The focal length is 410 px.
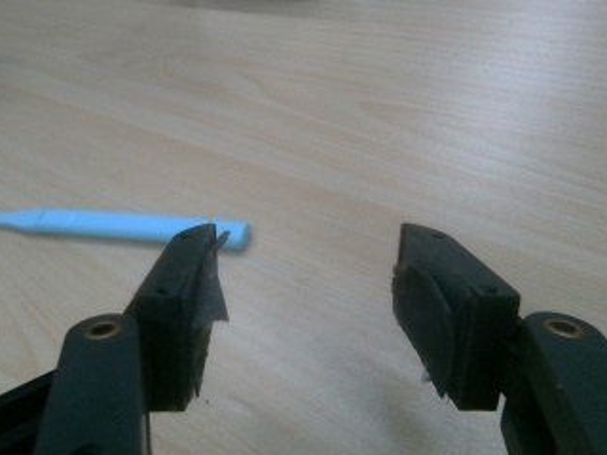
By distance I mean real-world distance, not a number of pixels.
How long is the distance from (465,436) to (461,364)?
0.059m

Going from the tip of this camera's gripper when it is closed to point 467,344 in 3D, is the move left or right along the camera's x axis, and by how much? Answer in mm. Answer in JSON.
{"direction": "right", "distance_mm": 28}

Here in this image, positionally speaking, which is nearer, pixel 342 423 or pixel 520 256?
pixel 342 423

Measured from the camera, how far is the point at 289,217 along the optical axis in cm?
18.1

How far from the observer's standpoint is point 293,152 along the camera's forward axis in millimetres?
208

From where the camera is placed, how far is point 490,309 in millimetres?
71

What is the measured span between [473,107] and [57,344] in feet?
0.712

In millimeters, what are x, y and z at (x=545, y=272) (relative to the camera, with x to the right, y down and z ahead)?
(84, 16, 150)

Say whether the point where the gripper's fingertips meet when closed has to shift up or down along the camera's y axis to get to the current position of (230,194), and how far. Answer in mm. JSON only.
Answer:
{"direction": "up", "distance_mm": 22}

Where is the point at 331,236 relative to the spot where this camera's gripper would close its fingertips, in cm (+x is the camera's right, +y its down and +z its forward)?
(1.1, -0.3, 5.8)

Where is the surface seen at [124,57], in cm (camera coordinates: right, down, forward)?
(-13.7, -13.0, 30.4)

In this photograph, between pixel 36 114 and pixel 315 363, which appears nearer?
pixel 315 363

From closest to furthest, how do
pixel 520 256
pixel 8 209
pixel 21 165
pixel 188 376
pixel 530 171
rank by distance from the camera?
pixel 188 376
pixel 520 256
pixel 530 171
pixel 8 209
pixel 21 165

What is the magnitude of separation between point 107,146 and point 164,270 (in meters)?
0.187

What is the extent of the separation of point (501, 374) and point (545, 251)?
0.323ft

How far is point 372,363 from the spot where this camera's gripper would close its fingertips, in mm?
49

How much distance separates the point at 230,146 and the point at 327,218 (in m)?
0.074

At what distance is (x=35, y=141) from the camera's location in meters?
0.246

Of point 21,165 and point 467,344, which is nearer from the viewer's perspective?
point 467,344

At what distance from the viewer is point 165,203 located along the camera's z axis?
19.5 centimetres

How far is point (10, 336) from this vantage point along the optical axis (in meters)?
0.156

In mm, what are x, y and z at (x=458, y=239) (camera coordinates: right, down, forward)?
(59, 5, 163)

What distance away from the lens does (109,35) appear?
337mm

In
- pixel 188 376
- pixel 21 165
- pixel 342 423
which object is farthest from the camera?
pixel 21 165

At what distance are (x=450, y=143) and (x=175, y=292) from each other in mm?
166

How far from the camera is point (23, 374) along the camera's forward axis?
145 millimetres

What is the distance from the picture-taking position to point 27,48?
343 mm
